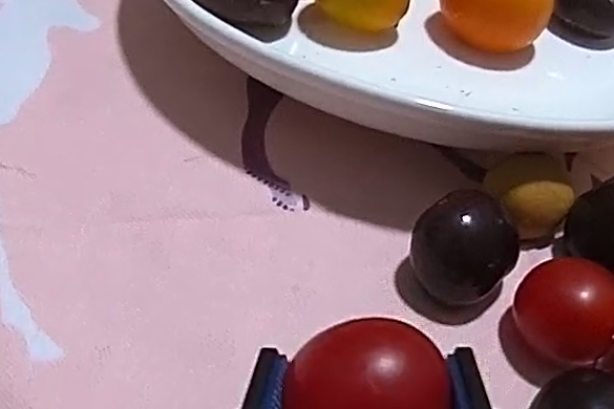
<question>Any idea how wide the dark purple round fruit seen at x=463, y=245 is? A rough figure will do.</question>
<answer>0.03 m</answer>
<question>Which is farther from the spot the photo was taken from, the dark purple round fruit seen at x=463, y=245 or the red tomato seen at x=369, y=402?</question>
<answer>the dark purple round fruit</answer>
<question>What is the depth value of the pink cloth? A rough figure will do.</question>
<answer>0.16 m</answer>
